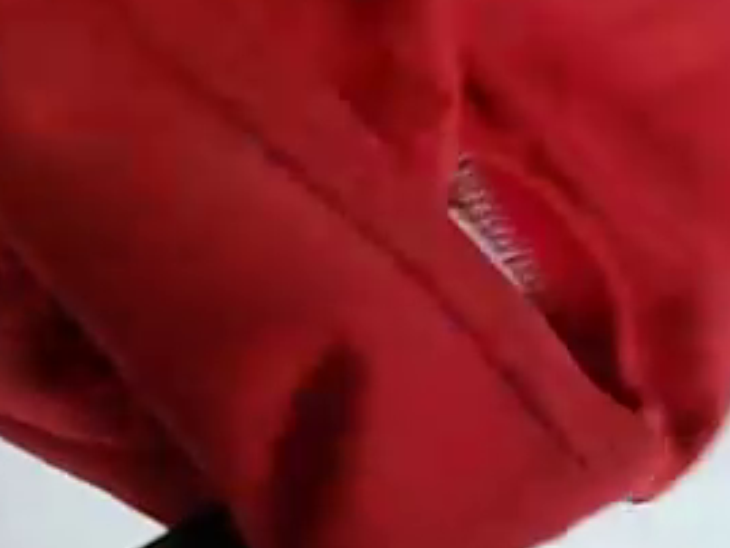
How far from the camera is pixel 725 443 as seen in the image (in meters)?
0.239

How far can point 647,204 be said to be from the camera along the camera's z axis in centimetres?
21.1

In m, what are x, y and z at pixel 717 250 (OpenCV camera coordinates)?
(0.060, -0.004, 0.214)

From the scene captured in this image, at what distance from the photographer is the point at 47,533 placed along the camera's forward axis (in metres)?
0.229

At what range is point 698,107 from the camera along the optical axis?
210 millimetres

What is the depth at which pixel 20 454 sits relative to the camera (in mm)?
225

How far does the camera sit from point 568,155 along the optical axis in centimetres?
20.7

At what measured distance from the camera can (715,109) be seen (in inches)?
8.28

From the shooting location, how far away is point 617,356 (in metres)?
0.214

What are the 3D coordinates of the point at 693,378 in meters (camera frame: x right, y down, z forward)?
(0.058, 0.019, 0.219)

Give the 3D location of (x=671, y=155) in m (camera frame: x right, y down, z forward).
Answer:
(0.052, -0.020, 0.210)

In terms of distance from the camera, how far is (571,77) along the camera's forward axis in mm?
206
